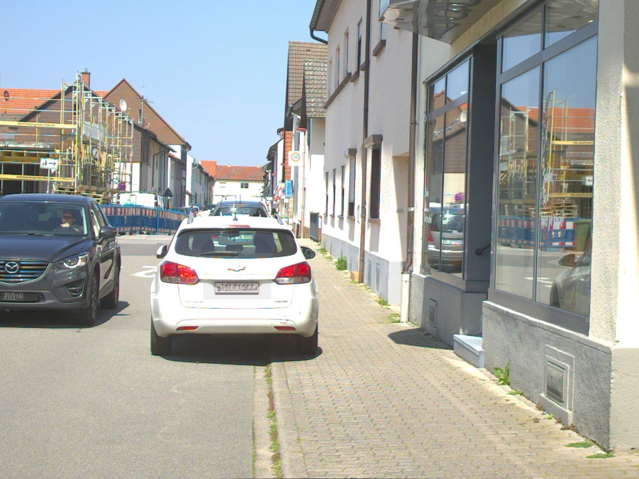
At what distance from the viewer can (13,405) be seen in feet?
35.0

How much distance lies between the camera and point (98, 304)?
57.3ft

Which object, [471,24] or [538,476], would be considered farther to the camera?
[471,24]

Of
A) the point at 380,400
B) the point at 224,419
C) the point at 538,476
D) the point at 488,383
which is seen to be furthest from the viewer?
the point at 488,383

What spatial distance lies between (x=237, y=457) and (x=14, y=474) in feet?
4.92

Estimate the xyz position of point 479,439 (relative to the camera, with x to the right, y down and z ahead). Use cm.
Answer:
(108, 134, 923)

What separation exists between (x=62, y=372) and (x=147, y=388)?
1269 mm

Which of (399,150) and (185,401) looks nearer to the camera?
(185,401)

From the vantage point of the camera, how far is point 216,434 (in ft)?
31.7

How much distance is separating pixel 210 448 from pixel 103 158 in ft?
182

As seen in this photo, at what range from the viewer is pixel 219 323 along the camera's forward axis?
13.7m

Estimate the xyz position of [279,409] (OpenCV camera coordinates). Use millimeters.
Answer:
(-317, 1355, 10956)

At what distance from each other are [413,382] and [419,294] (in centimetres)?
666

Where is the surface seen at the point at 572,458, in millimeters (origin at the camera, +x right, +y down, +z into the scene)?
(1576, 1352, 8528)

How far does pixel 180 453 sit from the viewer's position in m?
8.84

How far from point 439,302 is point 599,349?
26.5ft

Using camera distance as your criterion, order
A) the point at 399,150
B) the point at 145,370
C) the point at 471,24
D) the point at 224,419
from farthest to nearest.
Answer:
1. the point at 399,150
2. the point at 471,24
3. the point at 145,370
4. the point at 224,419

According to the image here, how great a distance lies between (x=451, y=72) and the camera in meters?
17.1

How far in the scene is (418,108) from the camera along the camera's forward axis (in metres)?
20.4

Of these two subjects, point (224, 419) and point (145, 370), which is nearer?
point (224, 419)

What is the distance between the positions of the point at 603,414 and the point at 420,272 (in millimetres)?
10695

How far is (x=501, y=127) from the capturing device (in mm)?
14335

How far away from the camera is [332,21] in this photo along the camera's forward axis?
4150 centimetres
